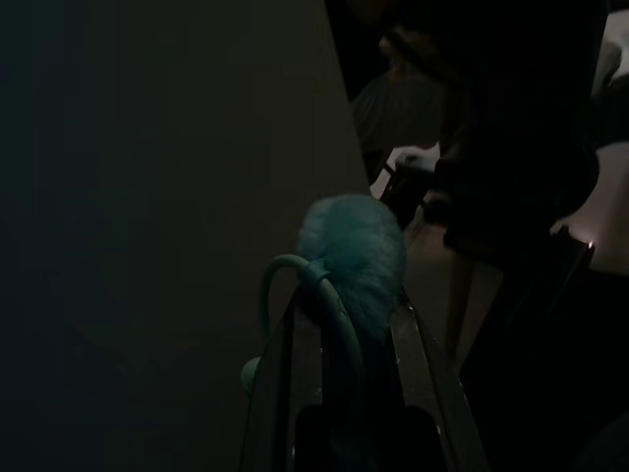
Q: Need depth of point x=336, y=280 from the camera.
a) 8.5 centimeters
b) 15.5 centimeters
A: a
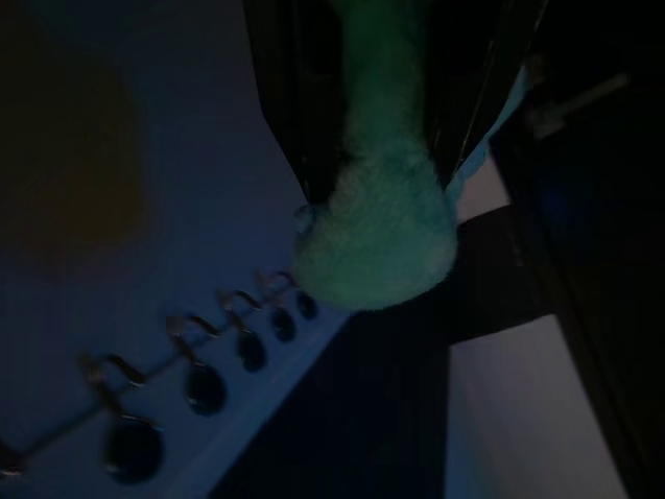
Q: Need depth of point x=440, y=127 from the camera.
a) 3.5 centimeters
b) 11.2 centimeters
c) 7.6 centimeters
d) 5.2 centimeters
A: c
